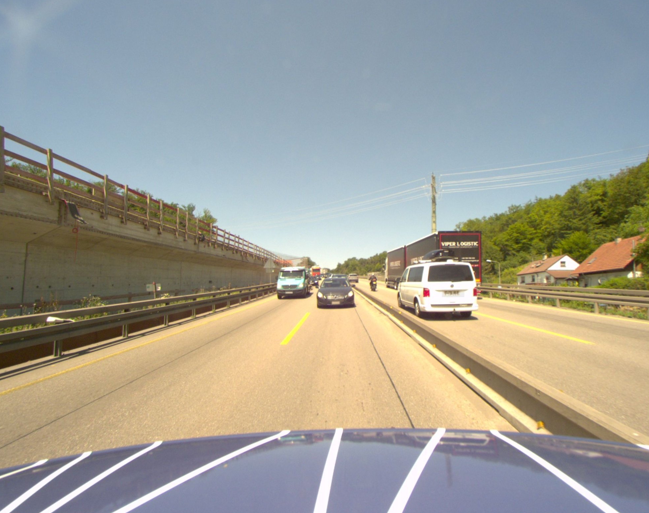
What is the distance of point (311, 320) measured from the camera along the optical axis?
37.2 ft

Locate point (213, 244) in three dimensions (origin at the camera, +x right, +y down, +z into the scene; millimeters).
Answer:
(-8149, -828, 23008)

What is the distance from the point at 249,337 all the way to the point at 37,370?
14.0ft

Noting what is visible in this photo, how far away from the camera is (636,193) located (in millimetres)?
62433

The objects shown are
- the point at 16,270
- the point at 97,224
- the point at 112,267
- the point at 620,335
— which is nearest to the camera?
the point at 620,335

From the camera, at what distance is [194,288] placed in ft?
72.5

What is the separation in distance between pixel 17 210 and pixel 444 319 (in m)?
12.4

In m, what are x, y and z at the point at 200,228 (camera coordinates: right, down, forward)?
(-8.11, -1.76, 20.56)

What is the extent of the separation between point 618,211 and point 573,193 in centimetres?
1080

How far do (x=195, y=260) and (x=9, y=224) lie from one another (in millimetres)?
12340

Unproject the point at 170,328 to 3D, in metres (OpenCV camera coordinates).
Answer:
(-5.36, 2.54, 10.68)

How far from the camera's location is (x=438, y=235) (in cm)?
1720

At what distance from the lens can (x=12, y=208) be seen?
9.01 metres

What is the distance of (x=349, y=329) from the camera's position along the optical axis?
366 inches

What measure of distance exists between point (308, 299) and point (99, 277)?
38.3 feet

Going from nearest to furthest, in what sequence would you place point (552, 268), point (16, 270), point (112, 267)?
1. point (16, 270)
2. point (112, 267)
3. point (552, 268)

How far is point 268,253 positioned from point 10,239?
106 feet

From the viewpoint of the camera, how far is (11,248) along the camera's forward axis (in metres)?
9.93

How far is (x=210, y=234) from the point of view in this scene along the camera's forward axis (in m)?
22.1

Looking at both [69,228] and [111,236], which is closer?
[69,228]

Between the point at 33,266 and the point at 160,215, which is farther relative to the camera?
the point at 160,215

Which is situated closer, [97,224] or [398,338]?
[398,338]

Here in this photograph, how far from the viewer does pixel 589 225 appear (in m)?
64.0
